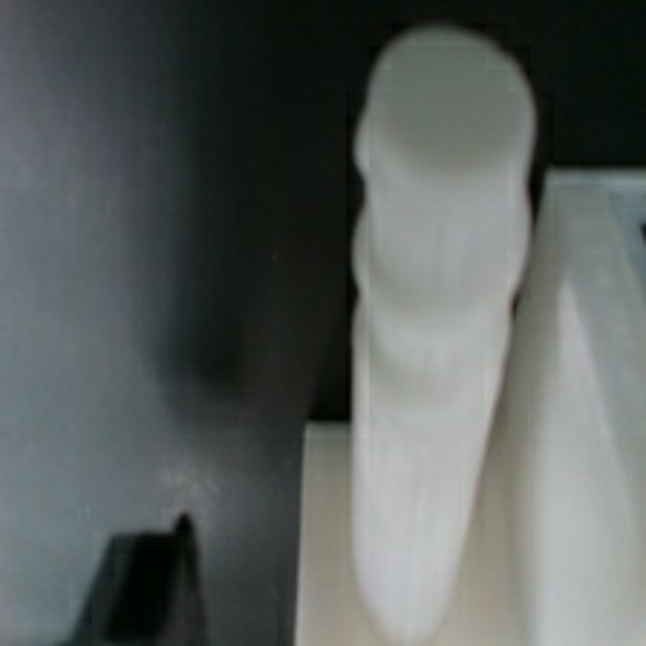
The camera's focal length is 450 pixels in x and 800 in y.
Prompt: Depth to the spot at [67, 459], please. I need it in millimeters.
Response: 88

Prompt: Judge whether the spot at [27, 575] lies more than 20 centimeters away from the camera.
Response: no

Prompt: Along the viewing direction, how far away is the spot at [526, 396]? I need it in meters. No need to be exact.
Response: 0.06

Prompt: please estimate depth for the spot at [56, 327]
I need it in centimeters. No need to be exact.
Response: 7

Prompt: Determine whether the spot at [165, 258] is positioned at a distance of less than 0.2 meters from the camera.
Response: yes

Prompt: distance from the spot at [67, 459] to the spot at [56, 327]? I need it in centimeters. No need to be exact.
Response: 2

